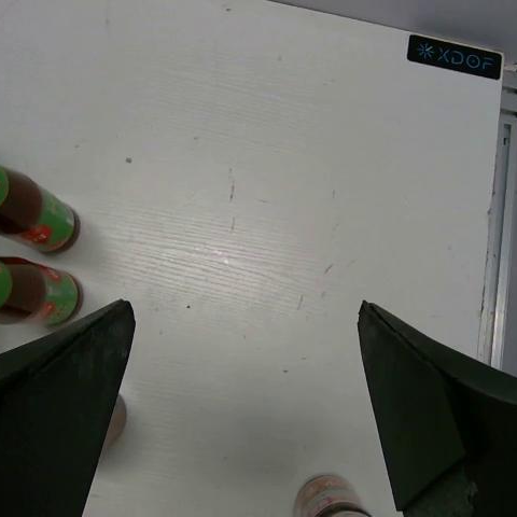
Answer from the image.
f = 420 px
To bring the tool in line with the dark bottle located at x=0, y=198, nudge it left.
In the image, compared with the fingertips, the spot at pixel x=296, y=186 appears higher.
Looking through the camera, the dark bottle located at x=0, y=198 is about 29.4 centimeters away.
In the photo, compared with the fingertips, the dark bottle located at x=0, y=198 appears higher.
